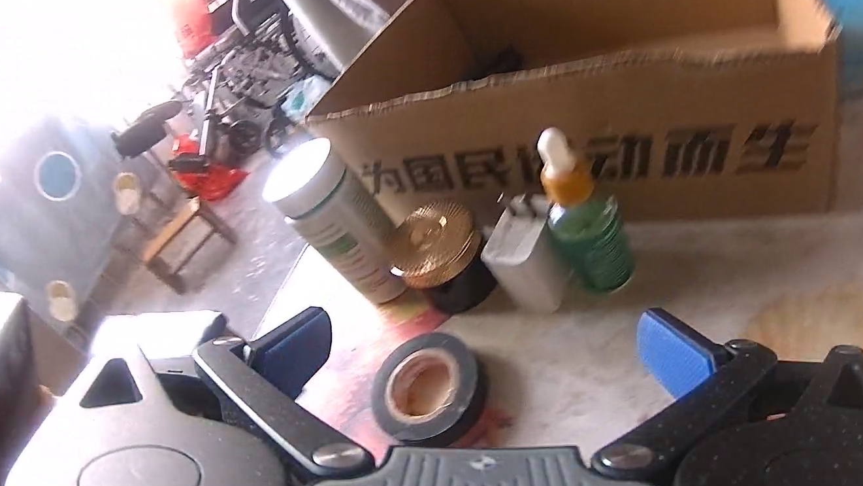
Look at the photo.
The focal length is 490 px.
Q1. Which direction, right or left, gets the white bottle @ 332,217 over to the open cardboard box @ 607,106?
A1. right

Q2. In the picture, is the green dropper bottle @ 584,224 further left or further right than the gold lid?
A2. right

Q3. Getting the green dropper bottle @ 584,224 to the black tape roll means moving it which way on screen, right or left?
A3. left

Q4. Can you tell me if the green dropper bottle @ 584,224 is too wide for a gripper that opens to 3 inches? Reply YES or NO.
A4. NO

Q5. Given that the white charger plug won't move, must the white bottle @ 332,217 go left or right to reach it?
A5. right

Q6. In the image, should the black tape roll move up or down to reach the gold lid?
A6. up

